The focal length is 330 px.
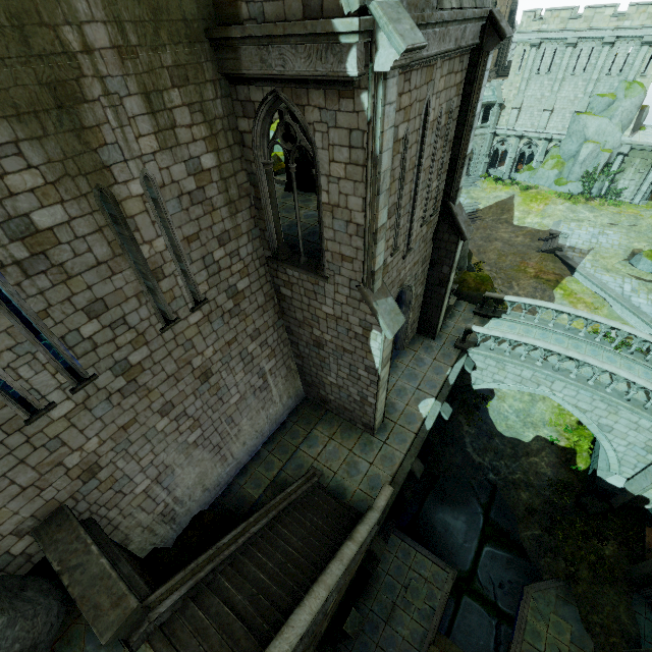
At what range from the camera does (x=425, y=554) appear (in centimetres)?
1574

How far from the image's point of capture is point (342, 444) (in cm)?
1347

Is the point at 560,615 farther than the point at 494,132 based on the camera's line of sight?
No

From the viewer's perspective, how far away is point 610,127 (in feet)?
114

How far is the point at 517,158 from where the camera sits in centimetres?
4241

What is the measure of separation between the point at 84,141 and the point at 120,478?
26.4 ft

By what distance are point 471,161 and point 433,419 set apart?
42.7 m

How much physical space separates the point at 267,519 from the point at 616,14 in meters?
51.1

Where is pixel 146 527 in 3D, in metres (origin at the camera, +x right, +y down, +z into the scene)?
(-5.46, 6.11, 9.91)

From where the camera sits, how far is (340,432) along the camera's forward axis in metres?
13.9

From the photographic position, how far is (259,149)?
8.30 meters

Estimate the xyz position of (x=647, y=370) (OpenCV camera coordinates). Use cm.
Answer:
(1499, 207, 1520)

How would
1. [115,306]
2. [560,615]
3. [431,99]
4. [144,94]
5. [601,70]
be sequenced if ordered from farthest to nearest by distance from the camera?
[601,70], [560,615], [431,99], [115,306], [144,94]

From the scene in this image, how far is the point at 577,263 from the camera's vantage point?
3011 cm

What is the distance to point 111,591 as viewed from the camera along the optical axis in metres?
6.47

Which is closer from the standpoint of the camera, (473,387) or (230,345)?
(230,345)

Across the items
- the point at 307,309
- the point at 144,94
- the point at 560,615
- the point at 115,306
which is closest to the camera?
the point at 144,94

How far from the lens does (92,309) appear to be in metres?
6.93

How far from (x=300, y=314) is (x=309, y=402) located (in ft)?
17.3

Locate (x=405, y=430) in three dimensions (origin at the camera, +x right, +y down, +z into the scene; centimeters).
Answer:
(339, 443, 1384)

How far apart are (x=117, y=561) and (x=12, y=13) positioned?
407 inches

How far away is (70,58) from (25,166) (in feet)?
6.18

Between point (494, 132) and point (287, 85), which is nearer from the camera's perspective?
point (287, 85)
